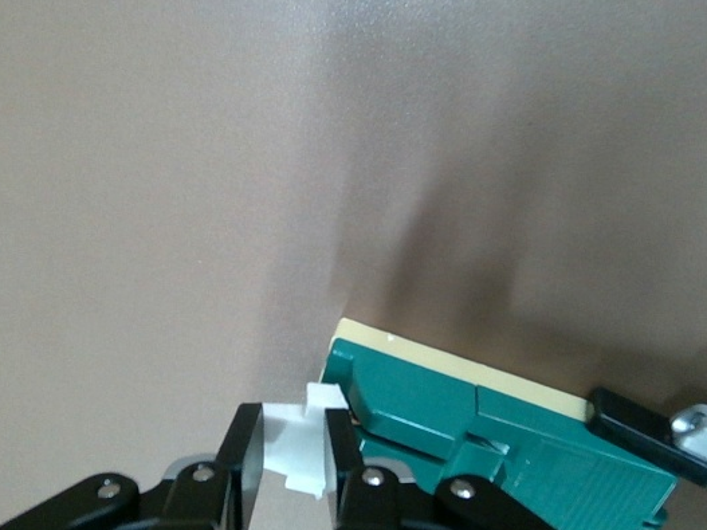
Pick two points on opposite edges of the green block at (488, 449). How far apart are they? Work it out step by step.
Actual span ≈ 11.6 cm
Edges: (343, 392), (664, 520)
Span in pixels = √((664 - 343)² + (520 - 392)²) = 346 px
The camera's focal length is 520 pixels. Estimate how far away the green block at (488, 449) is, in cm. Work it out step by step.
Depth = focal length · actual span / span in pixels = 520 · 11.6 / 346 = 17.4 cm
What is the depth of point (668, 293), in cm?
17.1
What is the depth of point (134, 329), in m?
0.22
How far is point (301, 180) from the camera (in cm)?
18.4
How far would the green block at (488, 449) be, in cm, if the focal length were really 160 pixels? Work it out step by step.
Depth = focal length · actual span / span in pixels = 160 · 11.6 / 346 = 5.4 cm
